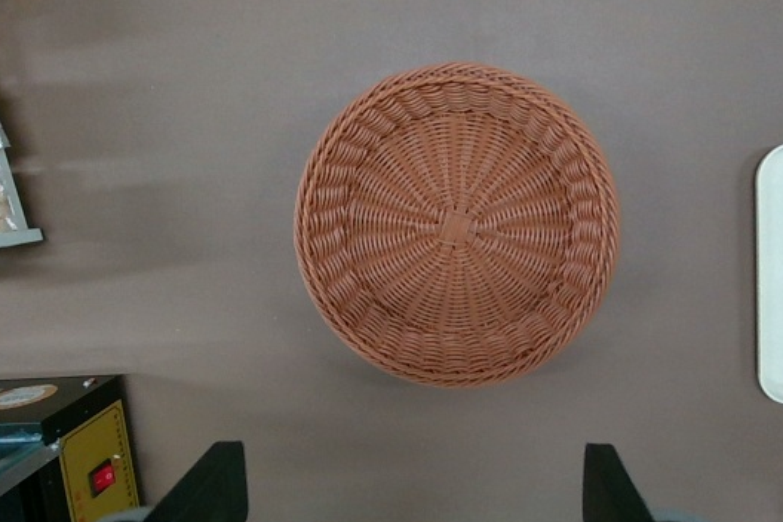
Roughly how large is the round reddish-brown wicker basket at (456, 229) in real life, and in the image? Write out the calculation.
Actual size ≈ 29.1 cm
Edges: (456, 64), (456, 386)
Apparent size = 386 - 64 = 322 px
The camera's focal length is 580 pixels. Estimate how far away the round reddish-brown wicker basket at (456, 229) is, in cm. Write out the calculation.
Depth = focal length · actual size / apparent size = 580 · 29.1 / 322 = 52.4 cm
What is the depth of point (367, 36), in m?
0.54
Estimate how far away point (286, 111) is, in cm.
55.7
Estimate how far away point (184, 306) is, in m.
0.59
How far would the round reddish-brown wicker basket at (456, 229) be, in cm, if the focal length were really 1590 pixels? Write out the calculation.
Depth = focal length · actual size / apparent size = 1590 · 29.1 / 322 = 143.7 cm
